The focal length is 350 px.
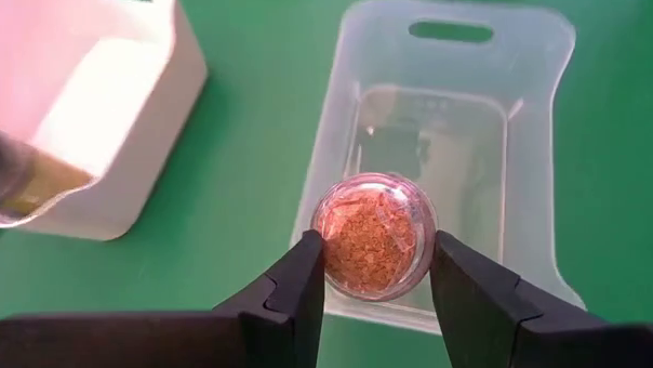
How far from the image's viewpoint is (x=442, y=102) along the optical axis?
28.8 cm

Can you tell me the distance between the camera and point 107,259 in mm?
270

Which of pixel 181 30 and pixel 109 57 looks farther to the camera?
pixel 109 57

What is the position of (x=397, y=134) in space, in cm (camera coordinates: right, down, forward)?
(5.7, -4.0, 28.3)

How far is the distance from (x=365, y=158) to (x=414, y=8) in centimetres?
11.0

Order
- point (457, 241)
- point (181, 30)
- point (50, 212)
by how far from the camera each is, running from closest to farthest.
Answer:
point (457, 241) → point (50, 212) → point (181, 30)

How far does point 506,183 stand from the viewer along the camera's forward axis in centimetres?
26.0

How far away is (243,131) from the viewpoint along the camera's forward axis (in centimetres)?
30.0

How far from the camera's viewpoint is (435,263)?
95 millimetres

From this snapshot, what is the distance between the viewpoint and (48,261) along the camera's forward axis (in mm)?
274

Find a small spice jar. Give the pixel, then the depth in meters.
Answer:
(377,237), 0.100 meters

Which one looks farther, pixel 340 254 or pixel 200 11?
pixel 200 11

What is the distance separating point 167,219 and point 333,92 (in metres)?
0.165

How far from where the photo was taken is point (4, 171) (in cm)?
20.7

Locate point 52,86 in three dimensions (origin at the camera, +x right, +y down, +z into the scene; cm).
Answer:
(-24.4, -8.7, 31.7)

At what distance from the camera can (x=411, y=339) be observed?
0.757 feet

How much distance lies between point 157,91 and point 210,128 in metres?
0.054

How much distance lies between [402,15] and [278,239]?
17.8 cm

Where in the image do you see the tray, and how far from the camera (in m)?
[533,120], 0.232 m

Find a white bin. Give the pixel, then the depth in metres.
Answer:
[96,131], 0.308 metres
